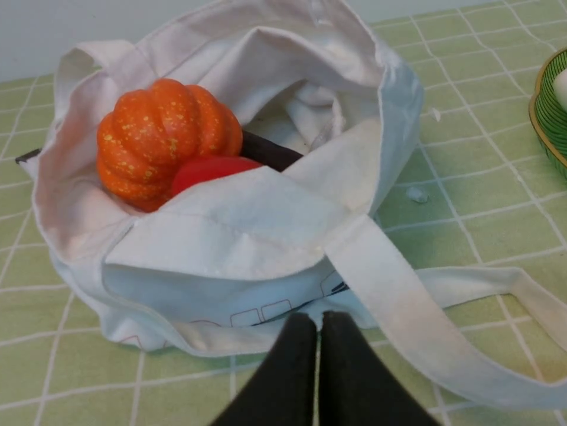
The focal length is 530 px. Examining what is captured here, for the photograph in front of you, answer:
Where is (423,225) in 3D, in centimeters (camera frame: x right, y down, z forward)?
(8.6, 0.8, 32.6)

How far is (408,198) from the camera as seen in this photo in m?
0.35

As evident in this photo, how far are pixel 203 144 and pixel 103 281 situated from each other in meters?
0.10

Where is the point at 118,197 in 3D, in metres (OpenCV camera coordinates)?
(-0.093, -0.008, 0.305)

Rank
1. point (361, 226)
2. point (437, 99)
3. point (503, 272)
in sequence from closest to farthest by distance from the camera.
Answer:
point (361, 226) < point (503, 272) < point (437, 99)

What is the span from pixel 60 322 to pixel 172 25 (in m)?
0.19

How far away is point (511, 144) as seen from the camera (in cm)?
37.2

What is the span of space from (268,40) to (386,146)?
5.08 inches

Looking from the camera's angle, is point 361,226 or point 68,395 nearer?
point 361,226

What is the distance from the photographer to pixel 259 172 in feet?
0.83

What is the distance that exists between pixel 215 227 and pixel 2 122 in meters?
0.35

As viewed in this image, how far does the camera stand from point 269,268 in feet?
0.79

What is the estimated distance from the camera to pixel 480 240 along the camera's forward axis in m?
0.31

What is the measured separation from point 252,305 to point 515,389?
0.407ft

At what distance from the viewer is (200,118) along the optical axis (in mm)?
296

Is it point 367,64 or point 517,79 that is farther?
point 517,79

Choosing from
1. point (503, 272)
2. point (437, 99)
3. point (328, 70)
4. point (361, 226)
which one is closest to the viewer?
point (361, 226)

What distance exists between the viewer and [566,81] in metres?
0.35

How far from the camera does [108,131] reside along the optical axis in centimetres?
29.4

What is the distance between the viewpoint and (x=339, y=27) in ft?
0.96

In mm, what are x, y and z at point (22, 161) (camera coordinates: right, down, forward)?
(-198, -39, 419)

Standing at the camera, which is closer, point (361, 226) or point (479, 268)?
point (361, 226)
